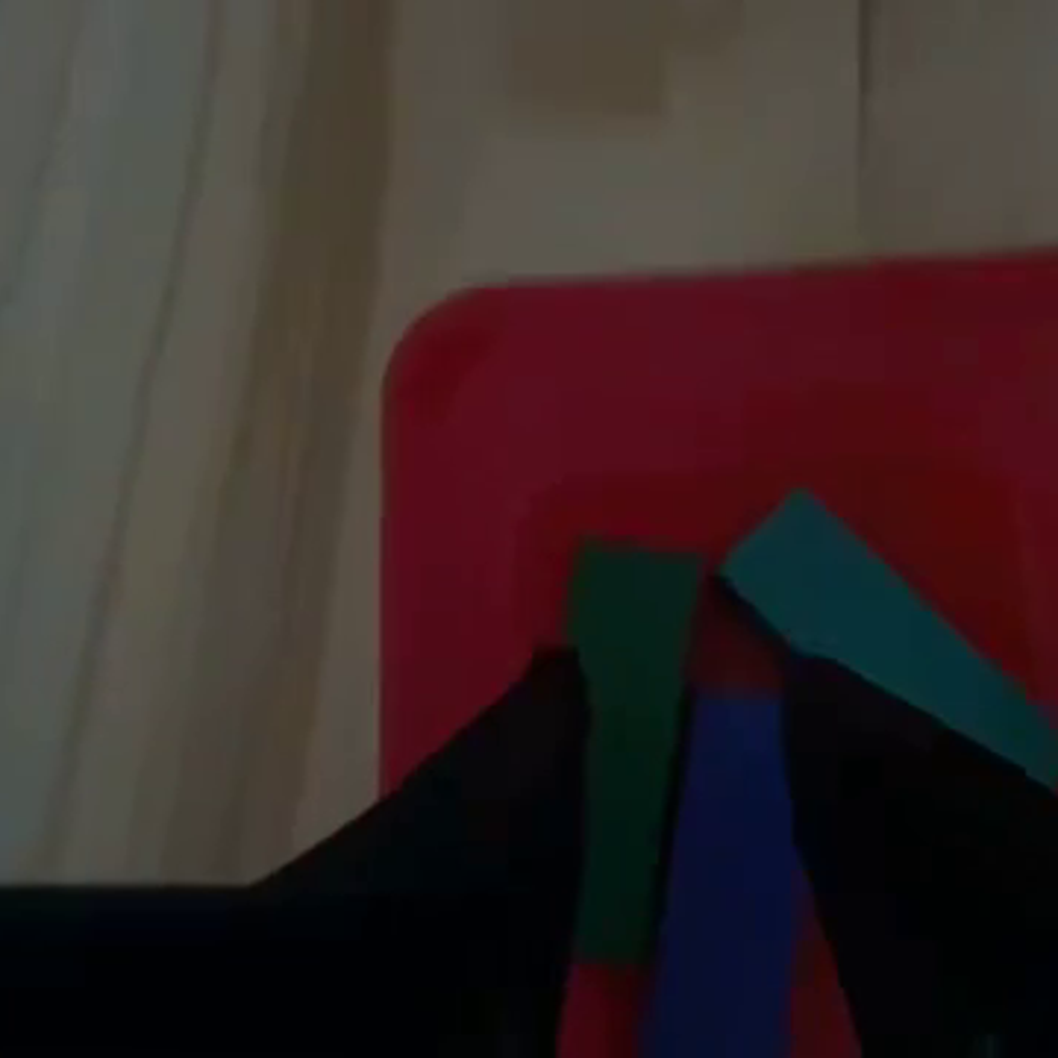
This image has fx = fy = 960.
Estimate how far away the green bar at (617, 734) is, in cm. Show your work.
True size ≈ 7.6 cm
Edge pixels: (593, 963), (637, 548)
Size in the image = √((637 − 593)² + (963 − 548)²) = 417 px
Depth = focal length × true size ÷ size in the image = 960 × 7.6 ÷ 417 = 17.5 cm
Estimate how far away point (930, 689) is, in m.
0.176
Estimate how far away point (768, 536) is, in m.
0.187
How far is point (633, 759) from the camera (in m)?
0.175
